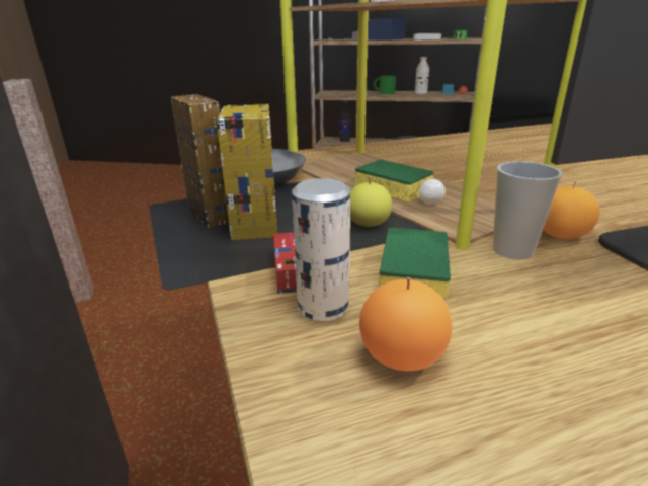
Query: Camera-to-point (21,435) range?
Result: 622 millimeters
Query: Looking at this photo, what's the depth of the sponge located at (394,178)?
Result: 703 millimeters
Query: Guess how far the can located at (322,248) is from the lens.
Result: 392 millimeters
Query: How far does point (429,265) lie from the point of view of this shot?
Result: 476 millimeters
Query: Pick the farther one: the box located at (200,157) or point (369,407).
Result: The box located at (200,157)
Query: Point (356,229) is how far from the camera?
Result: 626 millimeters
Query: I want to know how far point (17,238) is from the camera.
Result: 733 millimeters
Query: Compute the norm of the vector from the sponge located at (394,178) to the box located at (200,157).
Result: 301 millimeters
